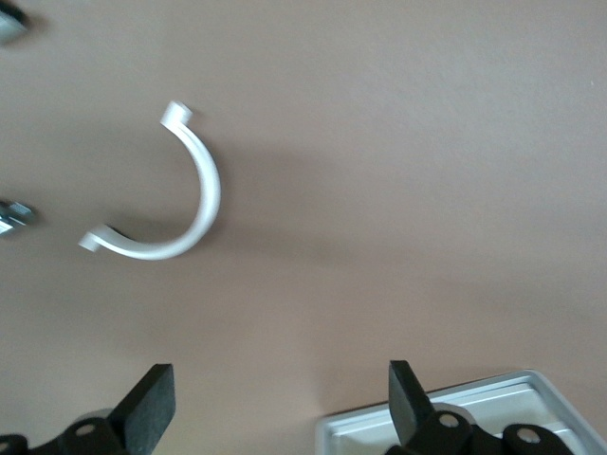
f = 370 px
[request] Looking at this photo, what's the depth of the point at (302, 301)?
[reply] Maybe 437 mm.
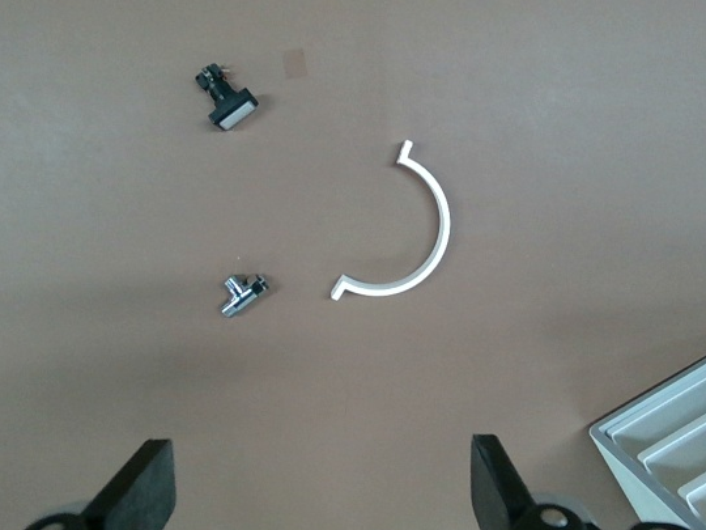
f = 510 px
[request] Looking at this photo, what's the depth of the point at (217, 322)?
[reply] Maybe 592 mm.
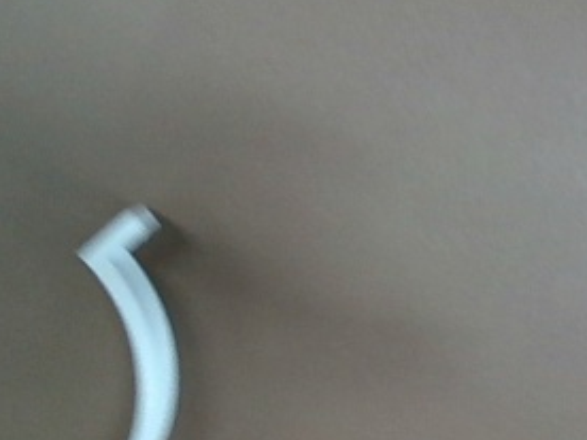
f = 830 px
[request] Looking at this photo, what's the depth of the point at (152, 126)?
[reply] Maybe 340 mm.
